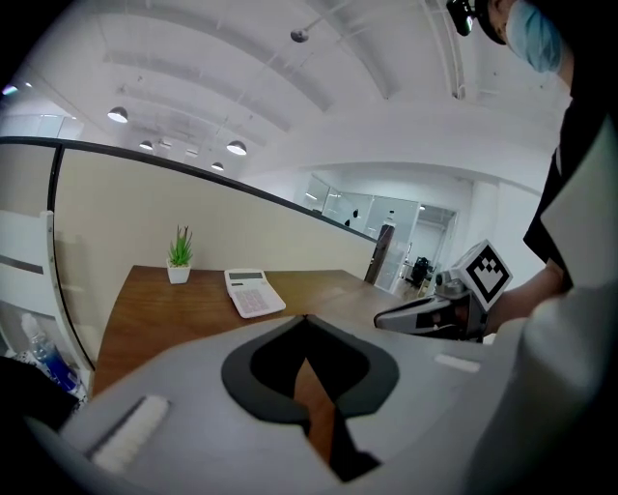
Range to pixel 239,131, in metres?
3.556 m.
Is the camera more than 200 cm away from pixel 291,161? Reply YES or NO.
YES.
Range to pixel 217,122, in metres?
3.067 m.
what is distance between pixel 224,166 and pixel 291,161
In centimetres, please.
313.9 cm.
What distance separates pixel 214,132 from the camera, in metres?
3.470 m.
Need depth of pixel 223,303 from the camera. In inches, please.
11.1 in.
